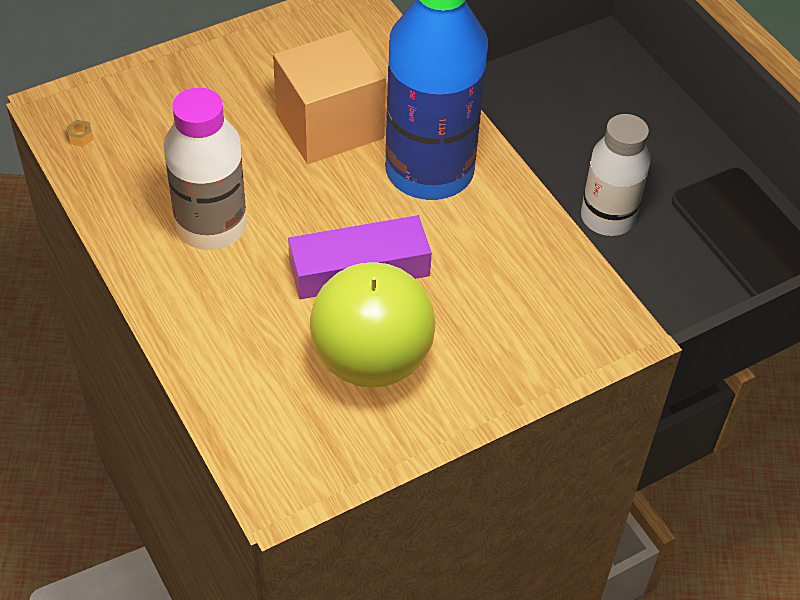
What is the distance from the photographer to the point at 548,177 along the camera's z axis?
1.124m

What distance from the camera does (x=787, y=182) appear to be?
1.110 m

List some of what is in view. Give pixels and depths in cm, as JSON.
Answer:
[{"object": "bottle", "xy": [205, 172], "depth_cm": 86.5}, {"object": "nut", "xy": [78, 128], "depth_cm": 98.1}]

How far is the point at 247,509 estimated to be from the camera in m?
0.808

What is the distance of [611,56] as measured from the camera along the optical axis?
1211mm

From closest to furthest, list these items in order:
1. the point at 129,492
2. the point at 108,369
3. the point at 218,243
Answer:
the point at 218,243 → the point at 108,369 → the point at 129,492

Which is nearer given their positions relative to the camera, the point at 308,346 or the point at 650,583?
the point at 308,346

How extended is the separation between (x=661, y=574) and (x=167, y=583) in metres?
0.441

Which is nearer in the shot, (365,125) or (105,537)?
(365,125)

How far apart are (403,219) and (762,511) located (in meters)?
0.621

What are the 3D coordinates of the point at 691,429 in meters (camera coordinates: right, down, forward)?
(0.216, 0.096, 1.053)

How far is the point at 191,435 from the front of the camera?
0.837 metres

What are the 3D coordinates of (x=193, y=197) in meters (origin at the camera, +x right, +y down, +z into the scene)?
(-0.129, -0.064, 0.883)

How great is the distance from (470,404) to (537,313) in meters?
0.083

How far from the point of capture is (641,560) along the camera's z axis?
1219mm

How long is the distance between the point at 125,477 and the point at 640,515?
44.9 centimetres

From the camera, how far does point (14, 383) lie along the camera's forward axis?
4.670ft

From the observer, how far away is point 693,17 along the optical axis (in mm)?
1137
